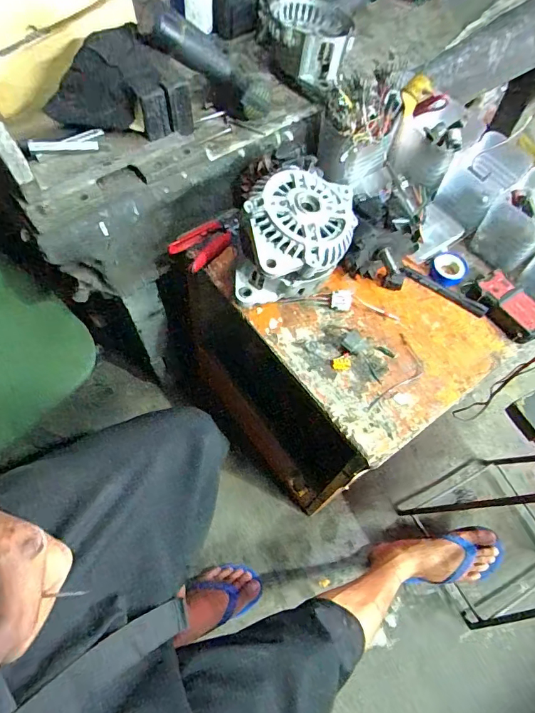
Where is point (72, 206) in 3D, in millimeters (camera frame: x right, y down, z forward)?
(-255, -195, 586)

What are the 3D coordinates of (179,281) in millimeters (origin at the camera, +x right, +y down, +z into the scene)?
(-149, -125, 753)

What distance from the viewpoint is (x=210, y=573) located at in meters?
0.882

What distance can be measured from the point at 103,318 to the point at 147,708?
0.881 meters

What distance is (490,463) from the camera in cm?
103.8

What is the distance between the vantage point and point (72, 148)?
592 mm

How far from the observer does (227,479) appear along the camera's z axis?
3.282 ft

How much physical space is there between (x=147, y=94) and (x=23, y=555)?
591mm

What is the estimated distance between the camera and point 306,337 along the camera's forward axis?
612 millimetres

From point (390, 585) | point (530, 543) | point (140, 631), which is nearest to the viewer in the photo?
point (140, 631)

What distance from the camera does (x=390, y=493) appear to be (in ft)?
3.241

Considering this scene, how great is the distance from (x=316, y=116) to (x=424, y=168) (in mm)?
195

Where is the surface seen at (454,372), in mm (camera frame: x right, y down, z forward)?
(254, 23, 599)

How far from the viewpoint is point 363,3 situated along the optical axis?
833 millimetres

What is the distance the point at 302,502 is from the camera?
33.72 inches

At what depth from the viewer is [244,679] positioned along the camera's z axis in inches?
16.46

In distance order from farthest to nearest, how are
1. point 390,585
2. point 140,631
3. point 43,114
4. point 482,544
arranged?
1. point 482,544
2. point 390,585
3. point 43,114
4. point 140,631

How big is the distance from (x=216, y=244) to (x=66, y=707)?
552mm

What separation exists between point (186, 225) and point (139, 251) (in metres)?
0.081

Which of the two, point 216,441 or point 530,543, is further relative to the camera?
point 530,543

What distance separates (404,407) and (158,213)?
436 millimetres

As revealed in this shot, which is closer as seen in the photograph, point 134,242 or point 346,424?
point 346,424

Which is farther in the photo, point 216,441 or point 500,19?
point 500,19
